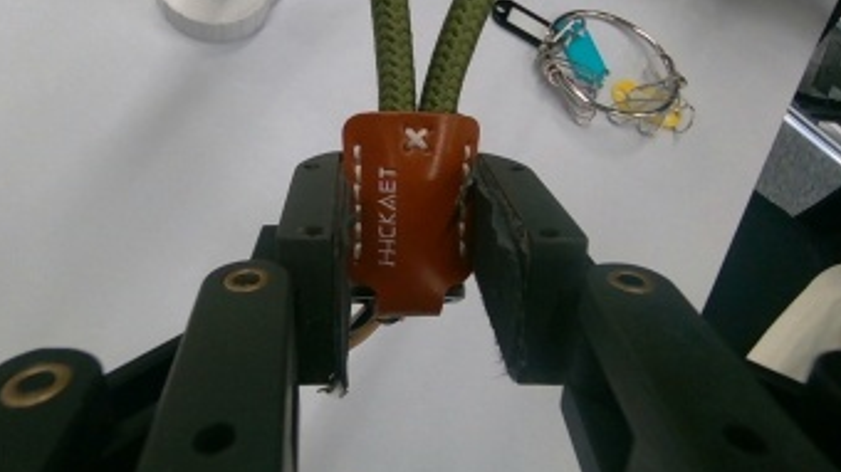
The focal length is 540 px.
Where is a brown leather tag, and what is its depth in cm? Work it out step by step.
Pixel: (409, 151)
Opposite edges: (411, 112), (411, 315)
Apparent size = 315 - 112 = 203 px
Actual size: about 3.8 cm
Depth = focal length * actual size / apparent size = 540 * 3.8 / 203 = 10.1 cm
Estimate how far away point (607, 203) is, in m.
0.308
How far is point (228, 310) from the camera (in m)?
0.069
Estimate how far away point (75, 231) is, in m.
0.239
